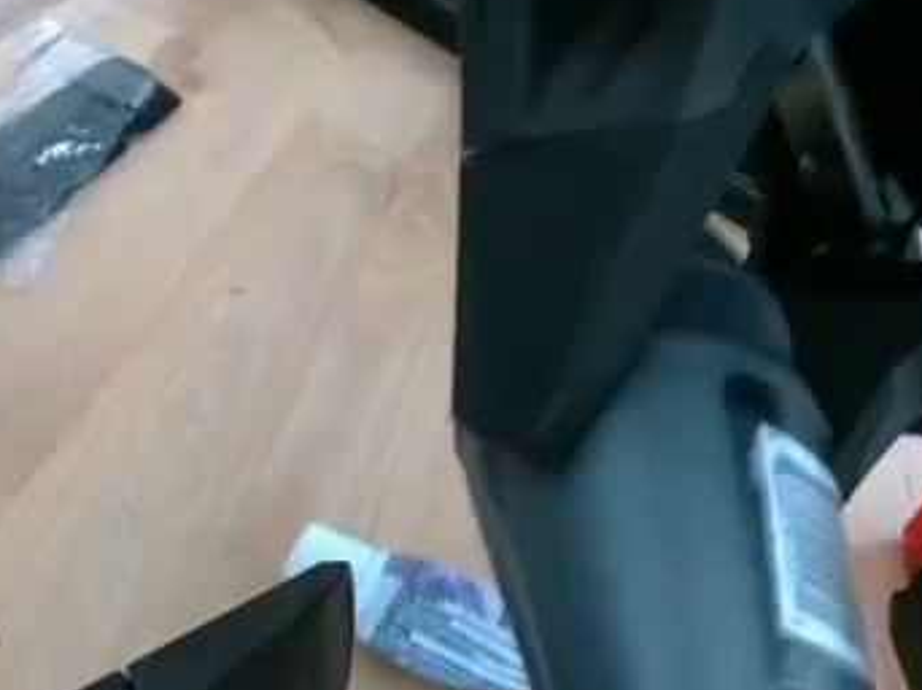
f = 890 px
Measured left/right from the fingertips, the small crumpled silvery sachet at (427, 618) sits thirty-nine millimetres to the left.
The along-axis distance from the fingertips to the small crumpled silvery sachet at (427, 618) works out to ninety-four millimetres.
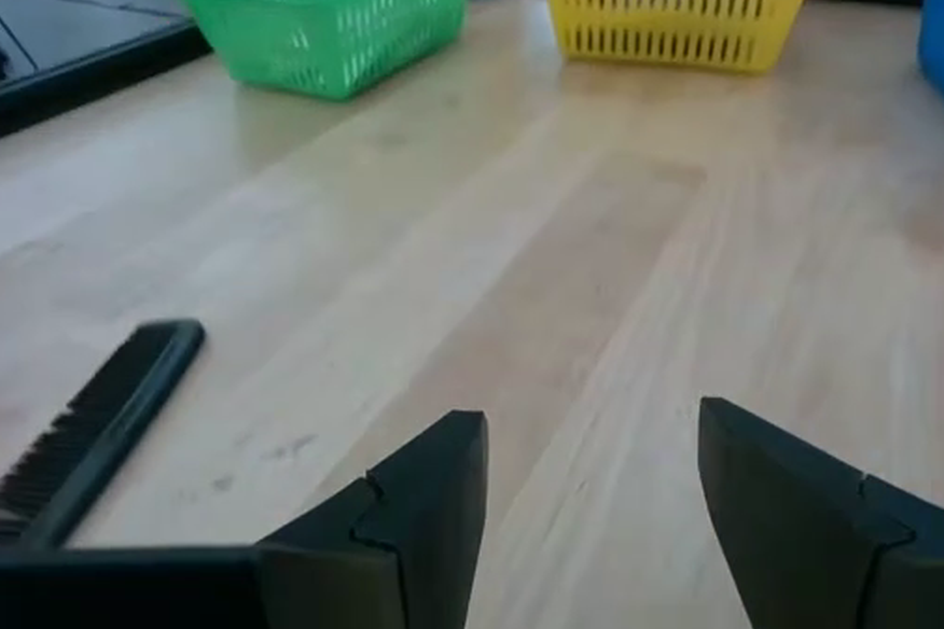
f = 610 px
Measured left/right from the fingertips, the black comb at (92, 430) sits one hundred thirty-four millimetres to the left.
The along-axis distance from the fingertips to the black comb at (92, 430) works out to fifty millimetres.
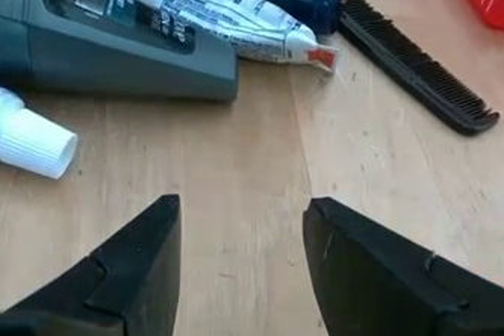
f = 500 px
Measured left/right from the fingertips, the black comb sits eighty-one millimetres to the right.
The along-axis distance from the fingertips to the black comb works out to one hundred two millimetres.
